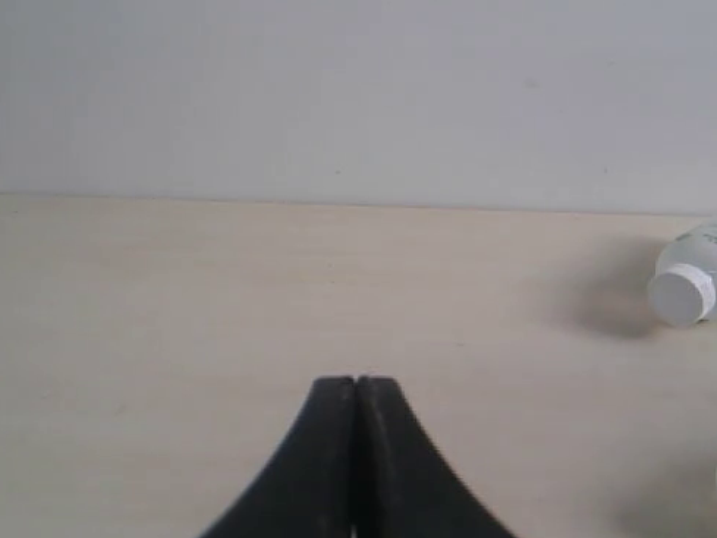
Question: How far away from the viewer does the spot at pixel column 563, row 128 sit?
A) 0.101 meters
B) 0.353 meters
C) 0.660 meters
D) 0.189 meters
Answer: C

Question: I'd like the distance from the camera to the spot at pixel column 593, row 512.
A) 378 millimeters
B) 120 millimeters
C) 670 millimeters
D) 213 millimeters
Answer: A

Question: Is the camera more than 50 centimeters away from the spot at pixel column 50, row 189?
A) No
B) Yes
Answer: B

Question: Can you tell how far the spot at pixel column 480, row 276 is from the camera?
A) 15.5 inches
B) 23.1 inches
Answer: B

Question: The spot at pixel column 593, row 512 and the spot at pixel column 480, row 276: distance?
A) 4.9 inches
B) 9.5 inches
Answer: B

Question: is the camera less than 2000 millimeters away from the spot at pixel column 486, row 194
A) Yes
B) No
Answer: A

